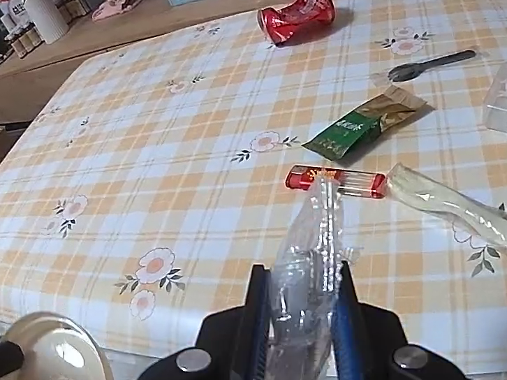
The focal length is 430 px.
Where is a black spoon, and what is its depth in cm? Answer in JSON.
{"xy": [429, 64], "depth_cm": 44.9}
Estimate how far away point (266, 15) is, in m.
0.549
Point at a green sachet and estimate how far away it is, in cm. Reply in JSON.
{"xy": [363, 124], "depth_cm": 38.4}
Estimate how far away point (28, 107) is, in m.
1.396
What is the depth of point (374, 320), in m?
0.093
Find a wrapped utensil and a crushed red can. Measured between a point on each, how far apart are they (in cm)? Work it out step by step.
Wrapped utensil: pixel (465, 217), depth: about 29.1 cm
Crushed red can: pixel (297, 15), depth: about 56.3 cm
Gap in the image plane: about 27.5 cm
Depth gap = 56.3 - 29.1 = 27.2 cm
Distance = sqrt(gap in the image plane^2 + depth gap^2) = sqrt(27.5^2 + 27.2^2) = 38.7 cm
